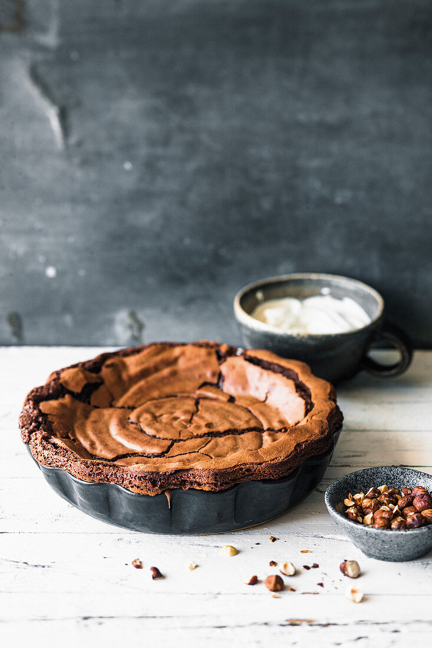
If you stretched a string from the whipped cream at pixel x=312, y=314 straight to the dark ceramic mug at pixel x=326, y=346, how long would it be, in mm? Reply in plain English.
As the crow flies, the whipped cream at pixel x=312, y=314 to the dark ceramic mug at pixel x=326, y=346 is 64 millimeters.
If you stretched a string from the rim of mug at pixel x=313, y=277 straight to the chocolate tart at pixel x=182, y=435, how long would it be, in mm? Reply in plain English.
As the crow flies, the rim of mug at pixel x=313, y=277 to the chocolate tart at pixel x=182, y=435 is 265 millimeters.
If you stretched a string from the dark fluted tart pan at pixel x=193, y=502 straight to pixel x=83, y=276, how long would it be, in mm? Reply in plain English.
As the crow flies, the dark fluted tart pan at pixel x=193, y=502 to pixel x=83, y=276 is 374 millimeters.
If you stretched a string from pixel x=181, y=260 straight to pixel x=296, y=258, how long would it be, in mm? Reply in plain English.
As the crow flies, pixel x=181, y=260 to pixel x=296, y=258 is 116 millimeters.
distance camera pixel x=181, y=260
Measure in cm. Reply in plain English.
Pixel x=181, y=260 has a depth from the camera of 90.0 centimeters.
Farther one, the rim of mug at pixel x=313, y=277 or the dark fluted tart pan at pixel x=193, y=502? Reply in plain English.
Comparing the dark fluted tart pan at pixel x=193, y=502 and the rim of mug at pixel x=313, y=277, the more distant object is the rim of mug.
